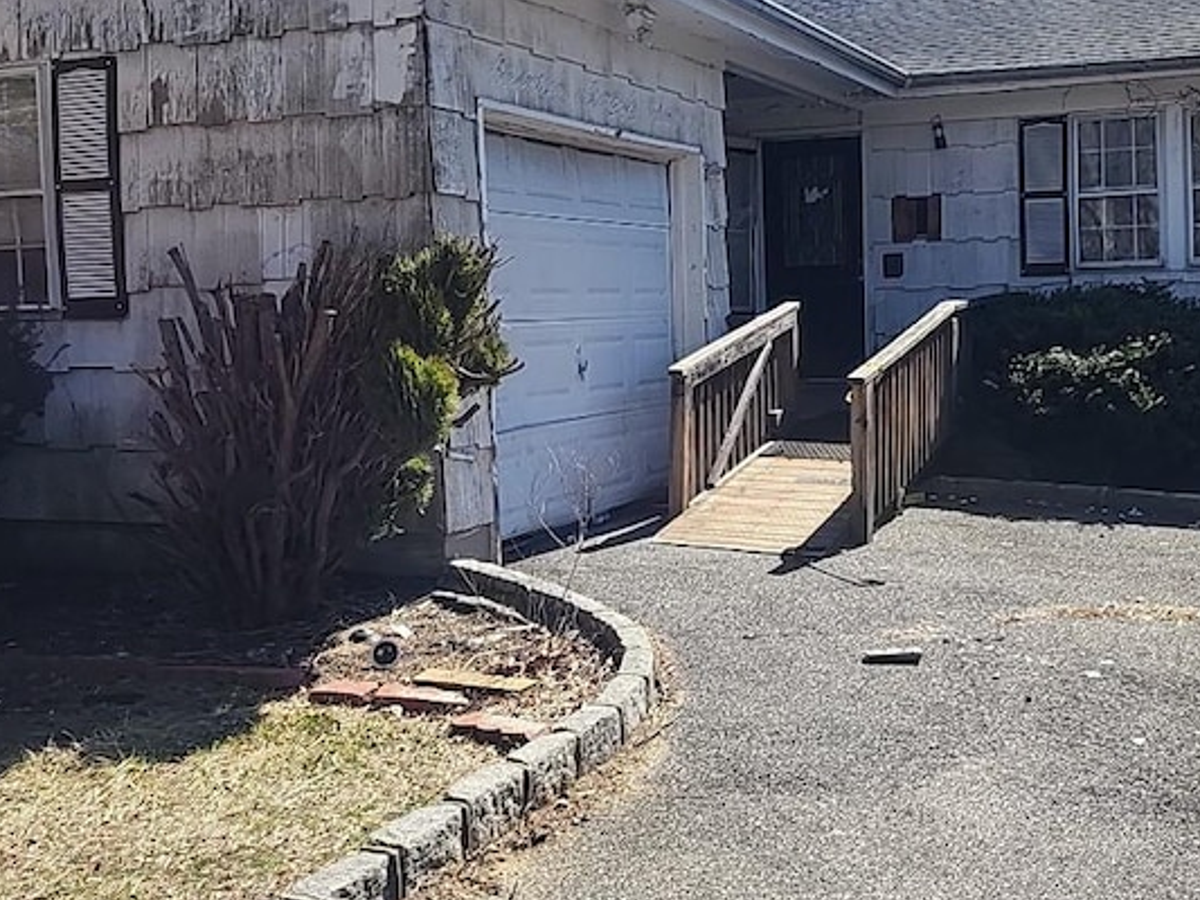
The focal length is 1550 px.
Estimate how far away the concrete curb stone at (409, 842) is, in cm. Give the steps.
Edges: (387, 853), (461, 806)
Actual size ~ 24.0 cm
Size in pixels = sqrt((461 - 387)**2 + (853 - 806)**2) = 88 px
Depth = focal length * actual size / size in pixels = 1550 * 24.0 / 88 = 422.7 cm
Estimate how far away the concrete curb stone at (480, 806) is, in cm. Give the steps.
Edges: (444, 801), (522, 767)
Actual size ~ 24.9 cm
Size in pixels = sqrt((522 - 444)**2 + (801 - 767)**2) = 85 px
Depth = focal length * actual size / size in pixels = 1550 * 24.9 / 85 = 454.1 cm
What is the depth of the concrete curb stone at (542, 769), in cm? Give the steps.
Edges: (509, 760), (572, 735)
Actual size ~ 21.0 cm
Size in pixels = sqrt((572 - 509)**2 + (760 - 735)**2) = 68 px
Depth = focal length * actual size / size in pixels = 1550 * 21.0 / 68 = 478.7 cm
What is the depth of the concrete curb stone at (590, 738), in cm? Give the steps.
Edges: (584, 704), (606, 761)
Actual size ~ 20.4 cm
Size in pixels = sqrt((606 - 584)**2 + (761 - 704)**2) = 61 px
Depth = focal length * actual size / size in pixels = 1550 * 20.4 / 61 = 518.4 cm
